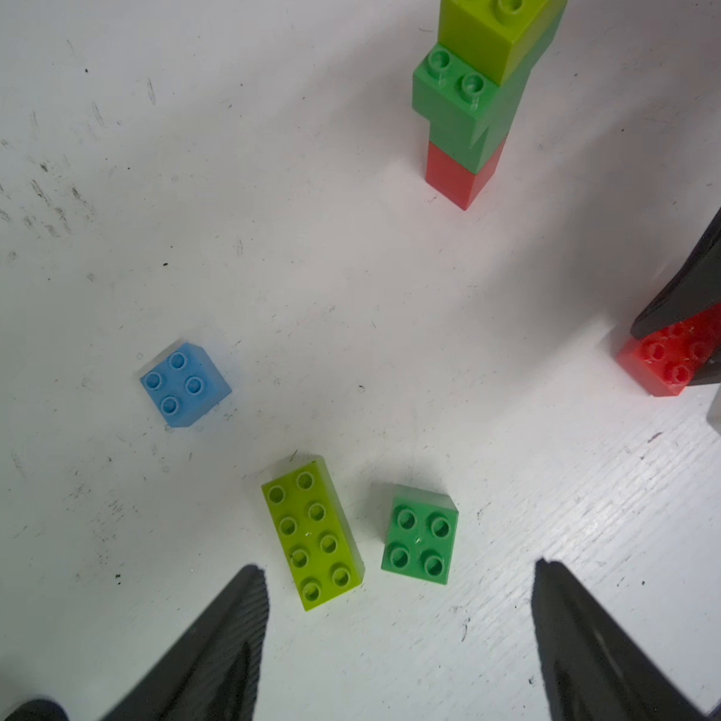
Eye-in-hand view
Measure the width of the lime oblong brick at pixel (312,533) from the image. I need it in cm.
That'd be about 3.6 centimetres.

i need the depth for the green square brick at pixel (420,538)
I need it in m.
0.190 metres, roughly.

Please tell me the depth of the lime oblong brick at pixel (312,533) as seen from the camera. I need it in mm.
The depth is 209 millimetres.

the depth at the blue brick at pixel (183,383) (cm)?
I'd estimate 22.0 centimetres.

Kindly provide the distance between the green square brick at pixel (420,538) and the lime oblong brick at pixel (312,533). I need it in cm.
5.9 centimetres

